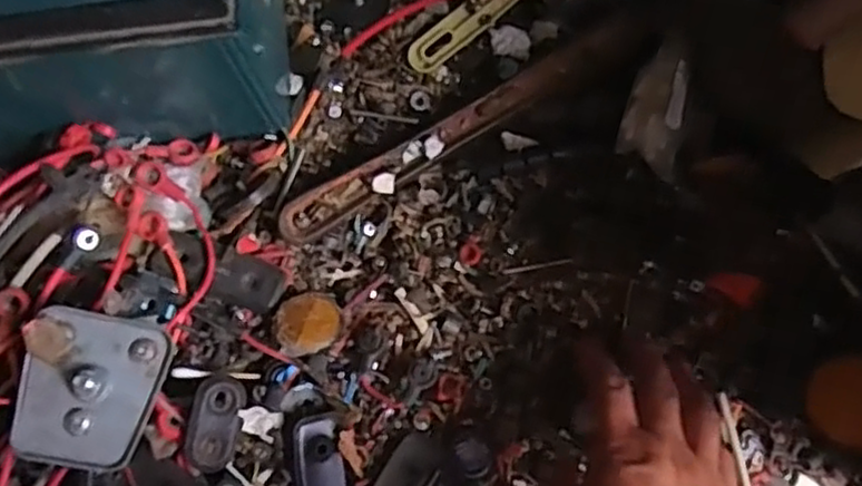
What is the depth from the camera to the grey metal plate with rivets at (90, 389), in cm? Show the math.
Edge pixels: (102, 313), (76, 469)
Physical size across the view ≈ 8.4 cm
Size in pixels = √((102 − 76)² + (469 − 313)²) = 158 px
Focal length ≈ 760 px
Distance from the camera = focal length × physical size / size in pixels = 760 × 8.4 / 158 = 40.4 cm
